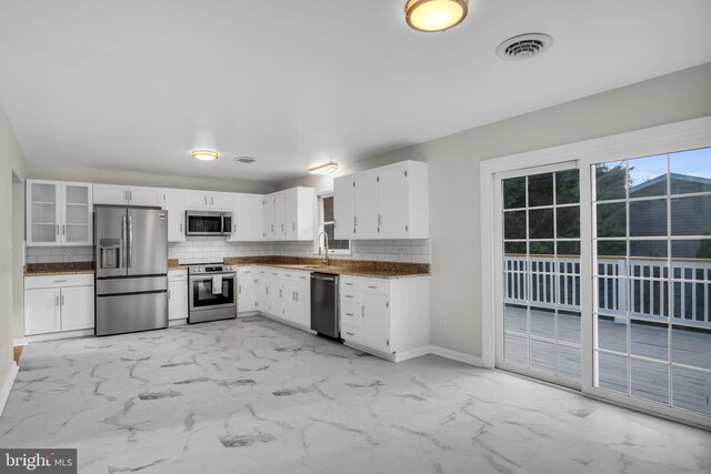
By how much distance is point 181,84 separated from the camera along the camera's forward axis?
118 inches

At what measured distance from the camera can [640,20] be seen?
7.17 feet

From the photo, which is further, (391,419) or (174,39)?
(391,419)

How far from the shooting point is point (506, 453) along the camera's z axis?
2447mm

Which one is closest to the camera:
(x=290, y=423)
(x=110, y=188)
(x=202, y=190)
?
(x=290, y=423)

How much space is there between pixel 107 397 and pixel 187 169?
12.9 feet

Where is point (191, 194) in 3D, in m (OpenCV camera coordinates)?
(-2.74, -0.71, 6.73)

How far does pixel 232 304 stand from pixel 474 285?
424cm

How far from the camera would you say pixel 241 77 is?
2889 mm

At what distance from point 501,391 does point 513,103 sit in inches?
97.2

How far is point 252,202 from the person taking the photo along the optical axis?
291 inches

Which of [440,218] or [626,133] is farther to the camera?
[440,218]

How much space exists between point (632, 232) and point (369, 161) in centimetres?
329

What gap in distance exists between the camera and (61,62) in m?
2.63

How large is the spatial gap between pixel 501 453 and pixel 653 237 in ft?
6.49

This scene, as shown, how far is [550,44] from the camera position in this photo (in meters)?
2.42

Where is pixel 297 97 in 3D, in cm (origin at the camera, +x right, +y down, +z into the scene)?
(-48, -115, 330)

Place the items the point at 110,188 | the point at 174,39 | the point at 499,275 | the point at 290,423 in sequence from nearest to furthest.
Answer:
the point at 174,39, the point at 290,423, the point at 499,275, the point at 110,188

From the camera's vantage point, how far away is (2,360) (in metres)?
3.36

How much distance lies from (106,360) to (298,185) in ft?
13.3

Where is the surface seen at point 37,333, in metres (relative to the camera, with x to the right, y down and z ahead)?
(-4.21, 1.28, 5.32)

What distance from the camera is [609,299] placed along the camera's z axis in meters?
3.50

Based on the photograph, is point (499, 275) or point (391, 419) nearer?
point (391, 419)
